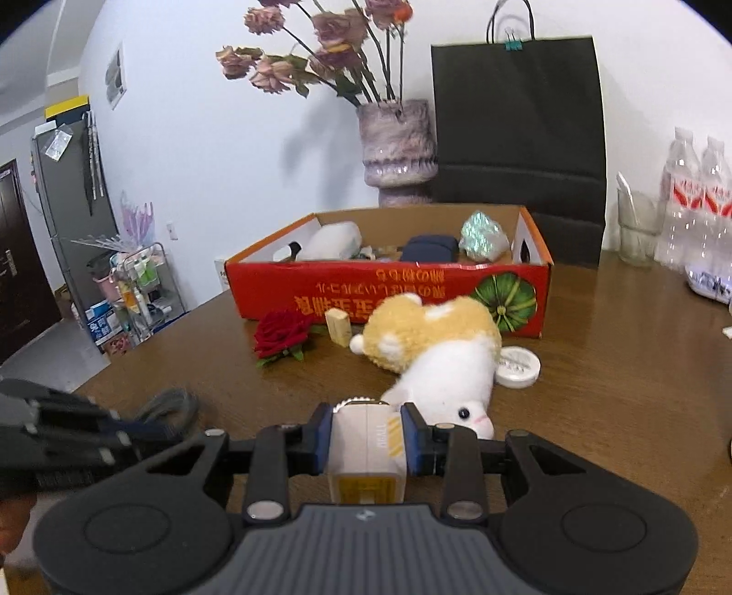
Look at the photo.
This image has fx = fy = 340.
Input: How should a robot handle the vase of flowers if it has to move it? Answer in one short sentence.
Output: Grip the vase body gently but firmly and keep it upright, without squeezing the flowers.
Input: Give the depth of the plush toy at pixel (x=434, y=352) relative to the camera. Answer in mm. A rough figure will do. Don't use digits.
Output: two hundred millimetres
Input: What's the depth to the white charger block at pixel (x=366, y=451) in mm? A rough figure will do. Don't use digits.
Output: one hundred eight millimetres
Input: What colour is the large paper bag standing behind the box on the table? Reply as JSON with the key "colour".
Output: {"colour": "black"}
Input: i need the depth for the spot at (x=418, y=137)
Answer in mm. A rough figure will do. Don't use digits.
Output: four hundred sixty-six millimetres
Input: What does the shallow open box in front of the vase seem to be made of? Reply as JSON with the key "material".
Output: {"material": "cardboard"}
